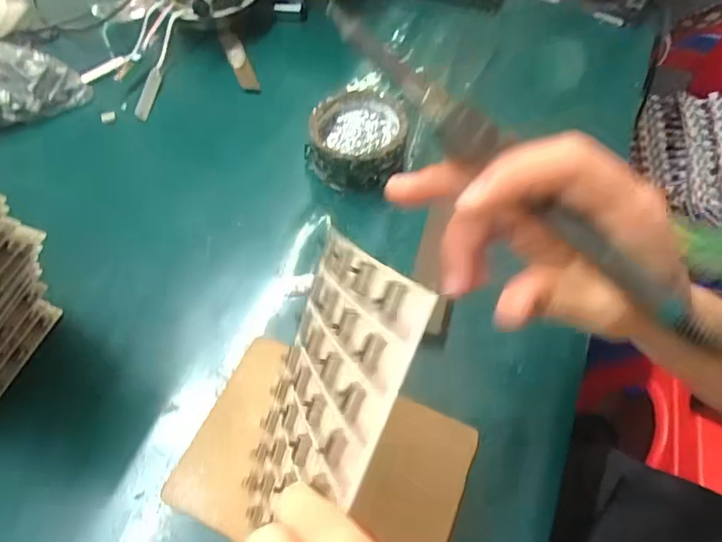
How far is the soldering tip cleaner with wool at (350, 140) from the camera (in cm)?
43.7
